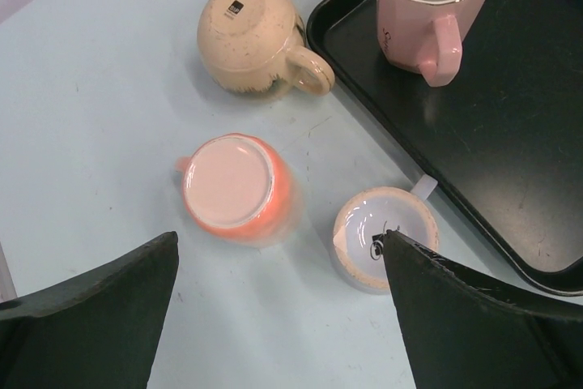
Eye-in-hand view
Looking at this photo's reflection in a mirror, which side of the picture is the tray at [514, 133] on, left or right? left
After a horizontal flip (left swapped with right), which half of the image would the part of the tray at [514, 133] be in, left or right? left
